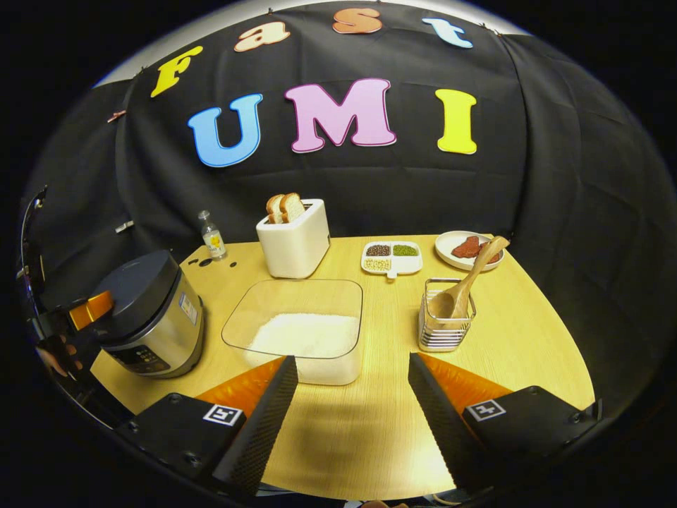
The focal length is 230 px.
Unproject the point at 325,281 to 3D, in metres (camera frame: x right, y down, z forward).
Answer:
(-0.023, 0.055, 0.394)

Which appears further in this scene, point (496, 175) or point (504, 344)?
point (496, 175)

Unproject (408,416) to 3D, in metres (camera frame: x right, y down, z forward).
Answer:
(0.094, 0.255, 0.224)

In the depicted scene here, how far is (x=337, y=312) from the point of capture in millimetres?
440

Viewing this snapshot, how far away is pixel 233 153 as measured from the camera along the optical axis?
68.9 cm

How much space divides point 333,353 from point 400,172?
68.3 centimetres

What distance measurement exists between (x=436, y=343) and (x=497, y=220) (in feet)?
2.68

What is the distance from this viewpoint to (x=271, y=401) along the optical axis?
8.3 cm

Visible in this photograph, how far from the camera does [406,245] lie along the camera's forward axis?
0.65 m

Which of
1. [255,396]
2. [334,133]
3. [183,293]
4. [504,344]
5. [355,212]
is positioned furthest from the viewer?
[355,212]

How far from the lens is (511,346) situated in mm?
288

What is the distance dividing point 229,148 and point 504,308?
3.263 feet

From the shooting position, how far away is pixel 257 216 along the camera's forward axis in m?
0.83

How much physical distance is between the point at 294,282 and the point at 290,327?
11.1cm

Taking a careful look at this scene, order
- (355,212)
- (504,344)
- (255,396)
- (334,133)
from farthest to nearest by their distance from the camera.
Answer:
(355,212) → (334,133) → (504,344) → (255,396)

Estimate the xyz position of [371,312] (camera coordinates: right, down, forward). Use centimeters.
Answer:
(6.7, 13.3, 44.0)

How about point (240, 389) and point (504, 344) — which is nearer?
point (240, 389)

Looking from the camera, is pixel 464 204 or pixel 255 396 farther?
pixel 464 204

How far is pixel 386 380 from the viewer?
291mm

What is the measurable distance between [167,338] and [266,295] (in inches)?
8.93

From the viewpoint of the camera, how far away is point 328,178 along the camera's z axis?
749 mm

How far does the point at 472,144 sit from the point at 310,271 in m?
0.79

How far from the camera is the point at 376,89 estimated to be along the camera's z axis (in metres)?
0.56
